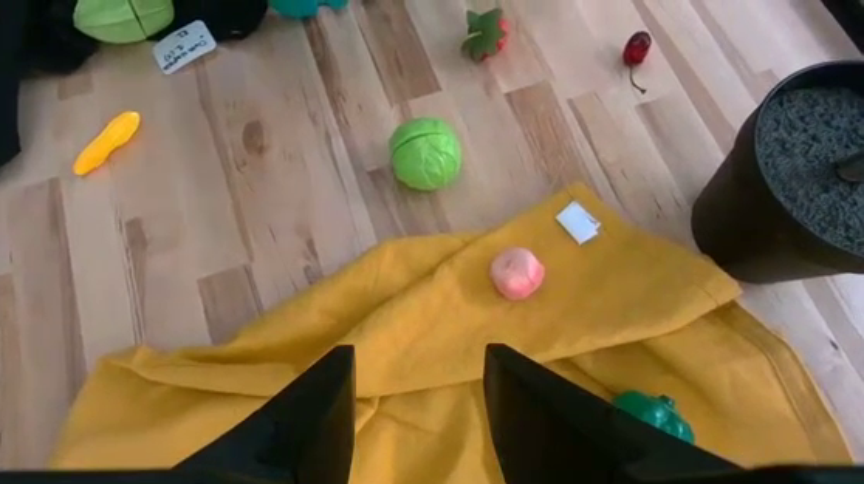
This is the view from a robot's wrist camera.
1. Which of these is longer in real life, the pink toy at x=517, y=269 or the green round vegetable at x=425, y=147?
The green round vegetable
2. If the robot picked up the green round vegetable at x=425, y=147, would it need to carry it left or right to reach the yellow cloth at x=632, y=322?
Right
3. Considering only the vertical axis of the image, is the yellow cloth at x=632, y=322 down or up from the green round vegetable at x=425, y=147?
Down
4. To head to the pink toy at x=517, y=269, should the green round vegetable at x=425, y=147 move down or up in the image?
Down
